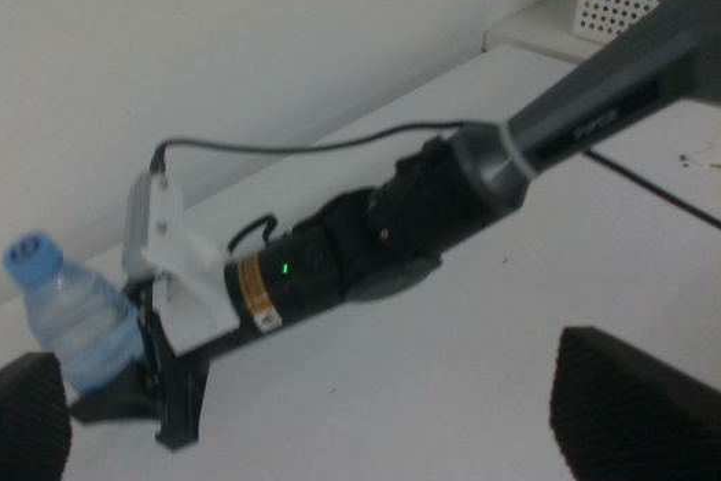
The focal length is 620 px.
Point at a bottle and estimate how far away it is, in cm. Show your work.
Position in the image: (78, 316)
Edge pixels: (25, 235), (120, 373)
Span in the image = sqrt((120 - 25)**2 + (373 - 235)**2) = 168 px
Real span ~ 10.3 cm
Depth = focal length * real span / span in the image = 620 * 10.3 / 168 = 38.0 cm
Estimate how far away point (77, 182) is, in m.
0.667
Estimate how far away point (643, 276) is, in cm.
57.6
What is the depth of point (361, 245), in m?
0.368
